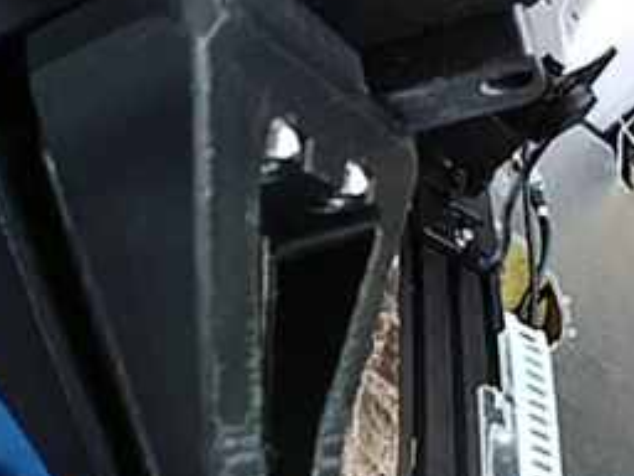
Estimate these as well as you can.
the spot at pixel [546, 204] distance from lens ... 64cm
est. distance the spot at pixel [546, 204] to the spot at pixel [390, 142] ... 54cm
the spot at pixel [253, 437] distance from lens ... 9cm
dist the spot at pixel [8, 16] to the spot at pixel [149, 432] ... 5cm
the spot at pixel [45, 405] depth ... 9cm
